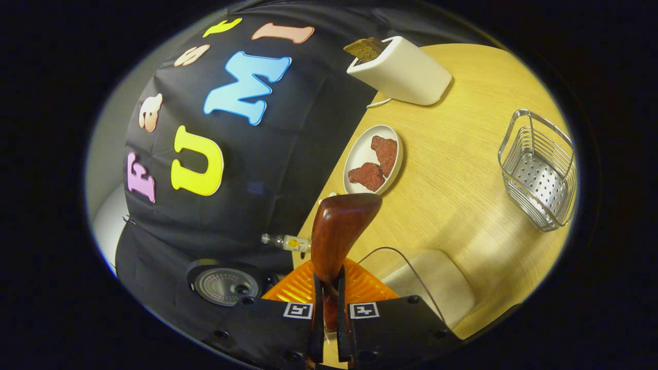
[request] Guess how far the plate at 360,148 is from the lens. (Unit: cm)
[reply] 47.2 cm
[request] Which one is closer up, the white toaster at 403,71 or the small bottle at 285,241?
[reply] the white toaster
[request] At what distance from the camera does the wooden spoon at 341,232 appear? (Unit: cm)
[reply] 8.1 cm
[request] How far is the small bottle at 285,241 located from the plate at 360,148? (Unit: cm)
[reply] 43.0 cm
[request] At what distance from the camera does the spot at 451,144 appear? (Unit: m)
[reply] 0.226 m
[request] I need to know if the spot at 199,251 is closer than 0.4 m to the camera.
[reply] no
